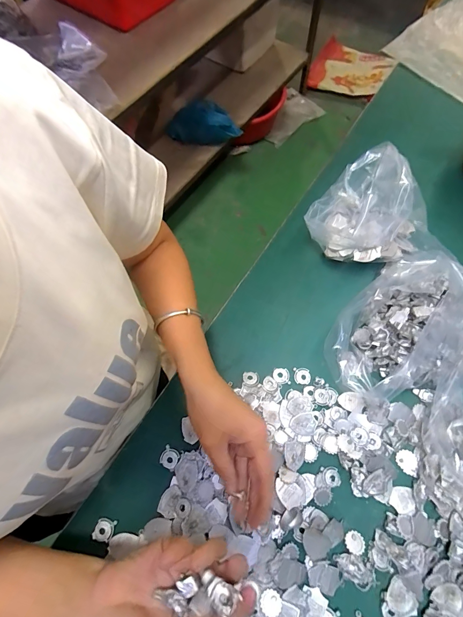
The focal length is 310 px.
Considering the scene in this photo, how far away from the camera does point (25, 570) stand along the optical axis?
264 millimetres

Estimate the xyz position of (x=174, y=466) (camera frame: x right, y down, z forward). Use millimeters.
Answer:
(-66, 184, 361)

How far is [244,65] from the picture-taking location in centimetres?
135.9

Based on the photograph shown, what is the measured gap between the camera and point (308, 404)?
38.7cm

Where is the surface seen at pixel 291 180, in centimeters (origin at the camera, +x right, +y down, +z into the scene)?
(27.2, -57.9, 139.8)

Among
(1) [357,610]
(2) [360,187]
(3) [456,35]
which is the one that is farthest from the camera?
(3) [456,35]

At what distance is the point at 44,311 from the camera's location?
0.647ft

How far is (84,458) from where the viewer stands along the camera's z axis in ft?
0.835

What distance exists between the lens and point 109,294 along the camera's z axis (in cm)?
24.5

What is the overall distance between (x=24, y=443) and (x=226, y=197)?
1.356 m

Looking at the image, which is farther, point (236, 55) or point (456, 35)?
point (236, 55)

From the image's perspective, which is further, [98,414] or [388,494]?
[388,494]

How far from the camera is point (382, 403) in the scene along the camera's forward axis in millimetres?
386

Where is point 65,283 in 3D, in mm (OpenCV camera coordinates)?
(-112, -17, 208)

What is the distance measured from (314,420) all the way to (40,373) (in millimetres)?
301

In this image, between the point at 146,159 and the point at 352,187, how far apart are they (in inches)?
12.00

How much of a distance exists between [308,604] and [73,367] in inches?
13.31

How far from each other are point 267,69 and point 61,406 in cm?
168.4

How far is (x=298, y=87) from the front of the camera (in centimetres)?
160.3

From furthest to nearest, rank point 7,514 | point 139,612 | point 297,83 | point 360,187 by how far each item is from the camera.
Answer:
point 297,83, point 360,187, point 139,612, point 7,514

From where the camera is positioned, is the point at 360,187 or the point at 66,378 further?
the point at 360,187

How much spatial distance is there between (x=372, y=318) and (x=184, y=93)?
1.437 meters

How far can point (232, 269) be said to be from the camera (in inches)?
49.90
